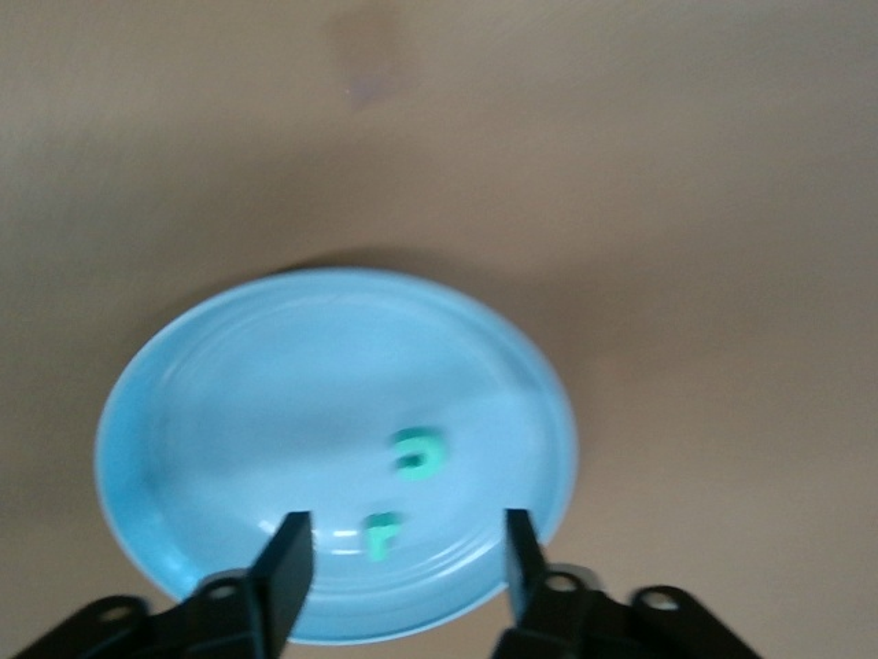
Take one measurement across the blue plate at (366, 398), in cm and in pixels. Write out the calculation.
True size ≈ 19.5 cm
Edges: (122, 375), (555, 529)
Size in pixels = √((555 - 122)² + (529 - 375)²) = 460 px
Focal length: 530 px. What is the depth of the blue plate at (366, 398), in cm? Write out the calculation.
Depth = focal length × true size / size in pixels = 530 × 19.5 / 460 = 22.5 cm
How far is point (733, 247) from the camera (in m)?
0.227
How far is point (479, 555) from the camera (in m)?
0.269
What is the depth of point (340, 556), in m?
0.266
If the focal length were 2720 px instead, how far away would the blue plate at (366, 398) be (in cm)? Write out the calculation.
Depth = focal length × true size / size in pixels = 2720 × 19.5 / 460 = 115.3 cm
